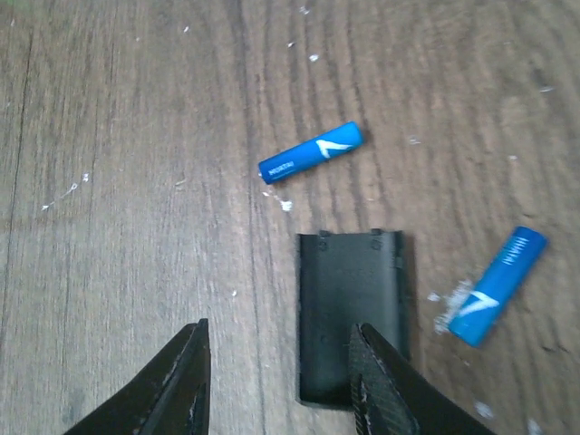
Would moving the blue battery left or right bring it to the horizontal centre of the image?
Left
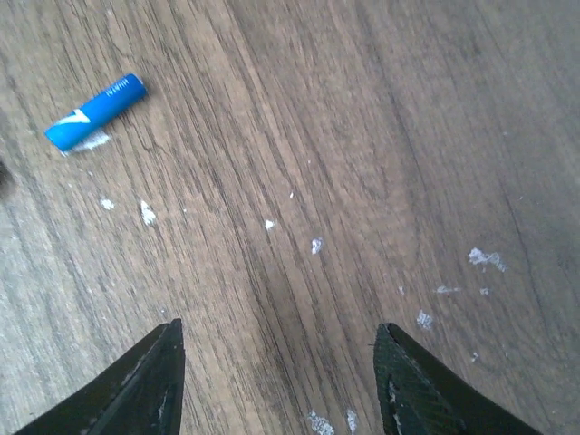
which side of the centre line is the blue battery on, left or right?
Left
